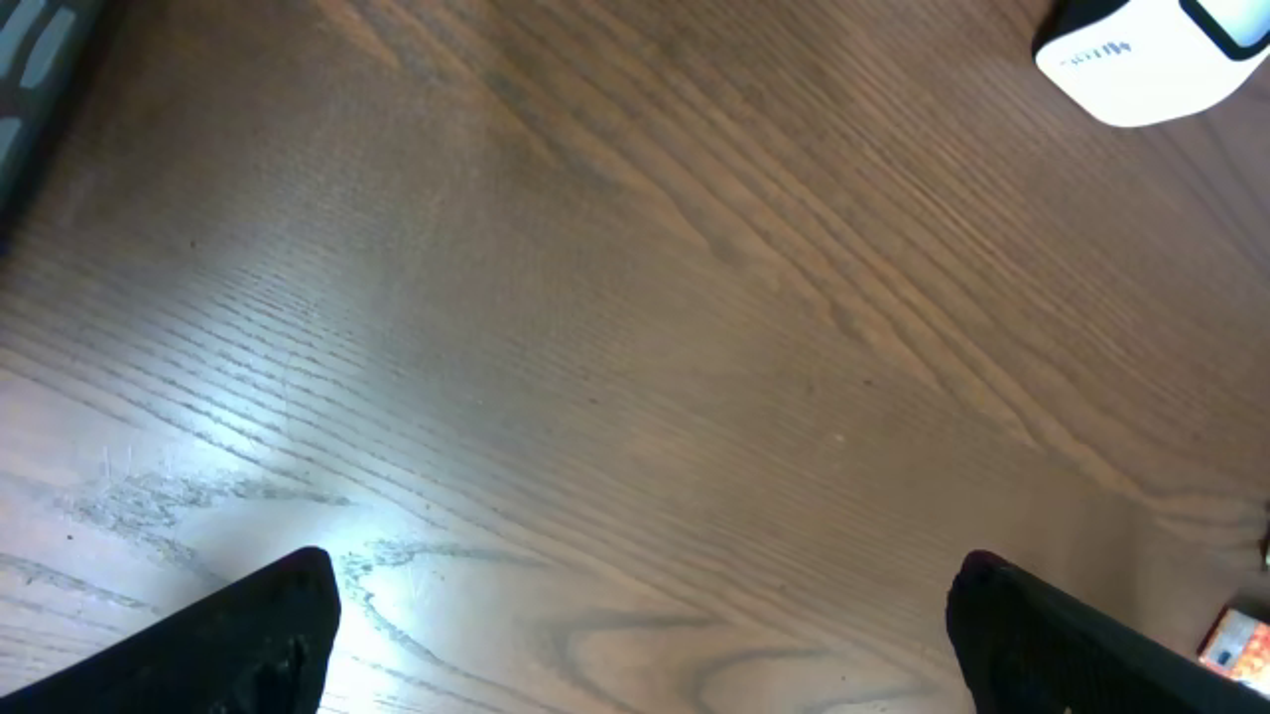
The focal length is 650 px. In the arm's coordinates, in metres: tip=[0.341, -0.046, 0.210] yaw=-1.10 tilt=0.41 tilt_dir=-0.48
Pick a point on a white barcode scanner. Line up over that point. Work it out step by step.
White barcode scanner: at (1147, 58)
Spot straight below the gripper: (476, 331)
Error right in the picture: about 0.326 m
Error up in the picture: about 0.134 m
Picture right, in the arm's axes = (cos(yaw), sin(yaw)) = (cos(-1.10), sin(-1.10)) = (0.454, -0.891)
Picture up, in the arm's axes = (-sin(yaw), cos(yaw)) = (0.891, 0.454)
Move = error right * picture right + error up * picture up = 0.326 * (0.454, -0.891) + 0.134 * (0.891, 0.454) = (0.267, -0.230) m
New position = tip + move = (0.341, -0.046) + (0.267, -0.230) = (0.608, -0.276) m
Length of the move = sqrt(0.267^2 + (-0.230)^2) = 0.352 m
Already lined up (within 0.02 m)? 0.352 >= 0.02, so no
